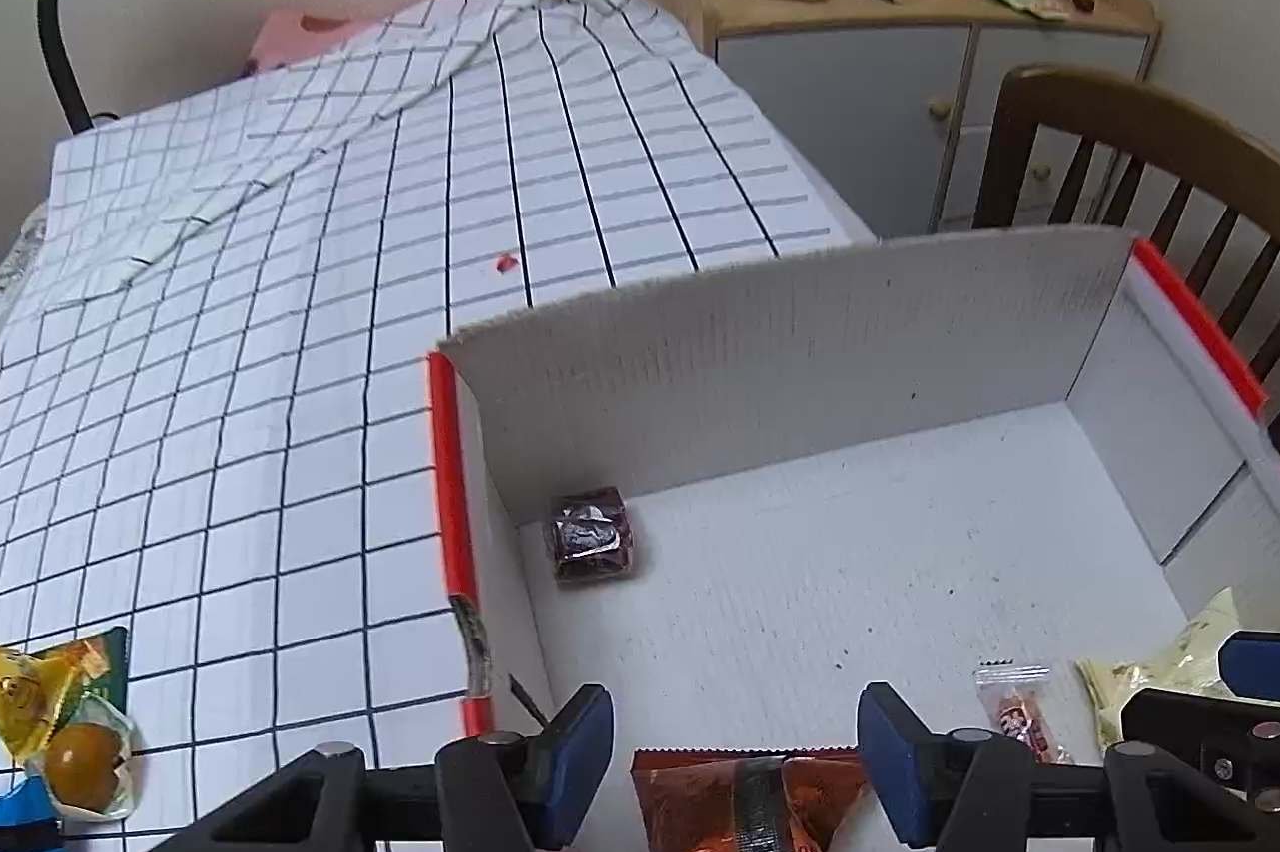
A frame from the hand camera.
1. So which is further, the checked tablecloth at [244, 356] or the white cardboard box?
the checked tablecloth
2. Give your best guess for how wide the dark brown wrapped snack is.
3.2 centimeters
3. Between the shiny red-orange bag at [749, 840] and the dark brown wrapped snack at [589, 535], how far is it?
13.6 centimeters
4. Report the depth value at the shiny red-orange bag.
18.6 centimeters
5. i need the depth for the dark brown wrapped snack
28.0 centimeters
